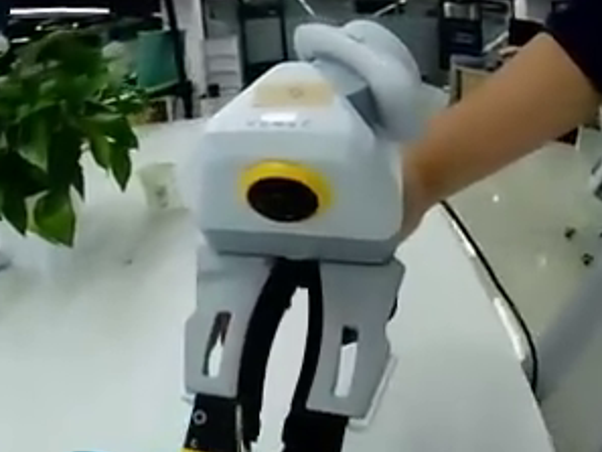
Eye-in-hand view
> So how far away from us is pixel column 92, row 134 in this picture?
48 centimeters
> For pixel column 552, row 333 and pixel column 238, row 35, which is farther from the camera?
pixel column 238, row 35
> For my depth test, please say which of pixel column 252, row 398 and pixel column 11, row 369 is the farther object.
pixel column 11, row 369
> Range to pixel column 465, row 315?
45 centimeters
